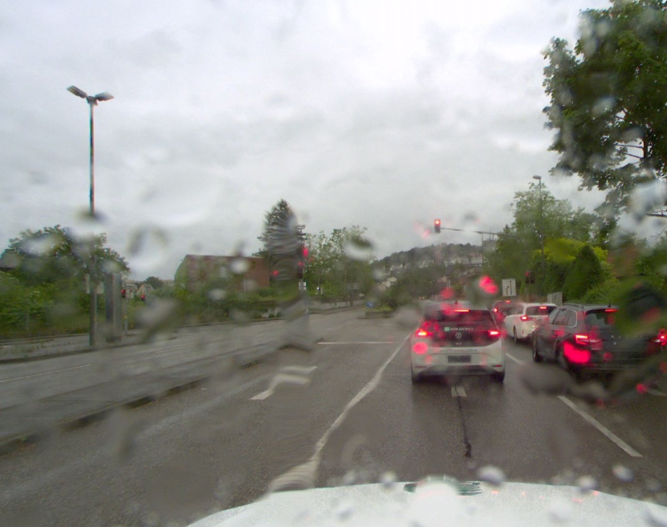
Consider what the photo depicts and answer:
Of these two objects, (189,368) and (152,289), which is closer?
(189,368)

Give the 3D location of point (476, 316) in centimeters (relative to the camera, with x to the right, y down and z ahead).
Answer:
(259, 93, 808)

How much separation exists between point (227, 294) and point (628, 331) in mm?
42900

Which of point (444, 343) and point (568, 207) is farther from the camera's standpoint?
point (568, 207)

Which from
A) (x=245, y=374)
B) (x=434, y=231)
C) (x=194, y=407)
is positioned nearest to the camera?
(x=194, y=407)

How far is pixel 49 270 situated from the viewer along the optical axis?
78.8 m

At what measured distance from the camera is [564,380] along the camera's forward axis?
26.5 feet

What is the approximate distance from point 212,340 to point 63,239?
218 ft

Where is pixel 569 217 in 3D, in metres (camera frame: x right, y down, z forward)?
(29.52, -5.91, 54.70)

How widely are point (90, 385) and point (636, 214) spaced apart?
1727 centimetres

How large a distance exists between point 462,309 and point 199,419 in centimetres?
455

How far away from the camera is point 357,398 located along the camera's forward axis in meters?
7.41

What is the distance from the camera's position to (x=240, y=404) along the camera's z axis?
295 inches

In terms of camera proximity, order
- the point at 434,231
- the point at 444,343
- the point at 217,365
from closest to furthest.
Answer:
the point at 444,343 → the point at 217,365 → the point at 434,231

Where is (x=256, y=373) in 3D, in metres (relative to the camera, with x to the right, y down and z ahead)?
(-1.59, 2.42, 10.93)

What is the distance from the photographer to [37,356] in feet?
56.8

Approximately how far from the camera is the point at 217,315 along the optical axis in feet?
151

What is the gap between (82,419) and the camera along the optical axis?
21.9ft

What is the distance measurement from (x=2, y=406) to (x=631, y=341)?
10.2 metres

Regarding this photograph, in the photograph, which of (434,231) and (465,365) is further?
(434,231)

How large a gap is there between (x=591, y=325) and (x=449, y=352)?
99.9 inches

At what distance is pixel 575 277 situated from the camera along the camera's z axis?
2611 cm

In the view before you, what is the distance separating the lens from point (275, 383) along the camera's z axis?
9267mm
